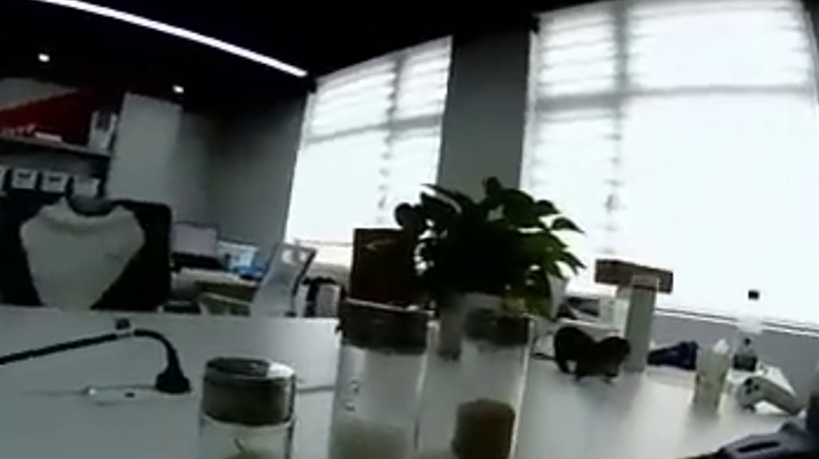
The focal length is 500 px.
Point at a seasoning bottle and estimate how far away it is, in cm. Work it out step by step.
Position in the image: (384, 337)
Edge pixels: (337, 382), (419, 391)
Size in pixels = √((419 − 337)² + (391 − 382)²) = 82 px
True size ≈ 4.8 cm
Distance = focal length × true size ÷ size in pixels = 500 × 4.8 ÷ 82 = 29.3 cm
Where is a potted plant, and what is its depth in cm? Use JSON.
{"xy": [495, 248], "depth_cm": 96.0}
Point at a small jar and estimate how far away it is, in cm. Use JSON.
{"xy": [248, 394], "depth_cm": 21.1}
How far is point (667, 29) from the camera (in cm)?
212.6
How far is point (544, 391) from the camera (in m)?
0.72
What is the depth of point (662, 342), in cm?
210.6
